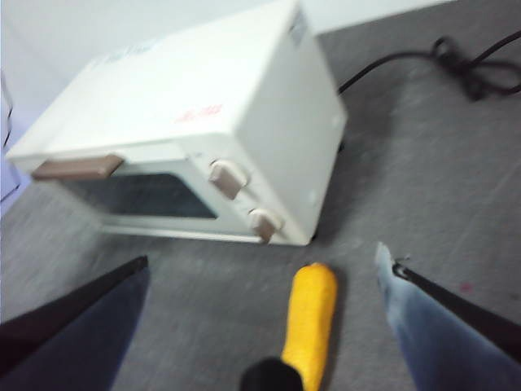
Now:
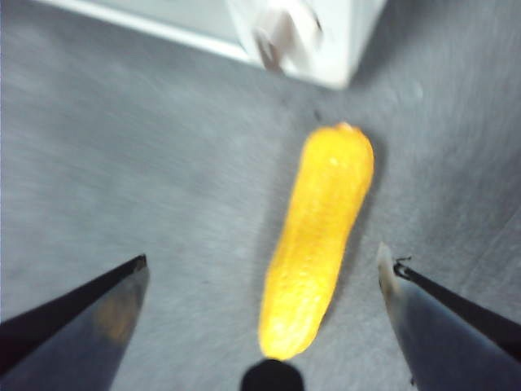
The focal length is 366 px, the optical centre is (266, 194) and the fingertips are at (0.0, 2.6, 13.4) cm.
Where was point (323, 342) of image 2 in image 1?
out of view
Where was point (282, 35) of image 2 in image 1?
[263, 224]
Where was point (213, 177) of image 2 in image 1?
[253, 311]
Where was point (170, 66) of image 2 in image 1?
[224, 255]
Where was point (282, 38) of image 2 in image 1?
[264, 226]
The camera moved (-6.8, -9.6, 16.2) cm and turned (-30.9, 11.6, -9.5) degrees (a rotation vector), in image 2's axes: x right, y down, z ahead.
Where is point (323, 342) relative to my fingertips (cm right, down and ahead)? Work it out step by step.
Match in image 1: out of view, so can't triangulate
Depth by eye ≈ 21.5 cm
Right of the camera = (x - centre x) × depth / focal length = (323 - 266) × 21.5 / 366 = 3.3 cm
Down from the camera = (y - centre y) × depth / focal length = (342 - 194) × 21.5 / 366 = 8.7 cm
From the fingertips = (right, down, depth) - fingertips = (3.3, 8.7, 21.5) - (0.0, 2.6, 13.4) = (3.3, 6.1, 8.1) cm
Would closing now pinch that exact spot? no
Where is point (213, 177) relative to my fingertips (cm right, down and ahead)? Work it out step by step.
Match in image 1: (253, 311)
Lens distortion: small
Without the rotation = (253, 311) rotated by (30.9, -11.6, 9.5) degrees = (174, 99)
Shift in y = 99 - 177 = -78 px
Pixels from centre = 99 - 194 = -95 px
Depth = (focal length × move down - pixels from centre × move ahead) / shift = (366 × (-9.6) - (-95) × 16.2) / (-78) = (-3513.6 - (-1539)) / (-78) = -1974.6 / (-78) = 25.3 cm
Right of the camera = (x - centre x) × depth / focal length = (213 - 266) × 25.3 / 366 = -3.7 cm
Down from the camera = (y - centre y) × depth / focal length = (177 - 194) × 25.3 / 366 = -1.2 cm
From the fingertips = (right, down, depth) - fingertips = (-3.7, -1.2, 25.3) - (0.0, 2.6, 13.4) = (-3.7, -3.8, 11.9) cm
Would closing now pinch that exact spot? no
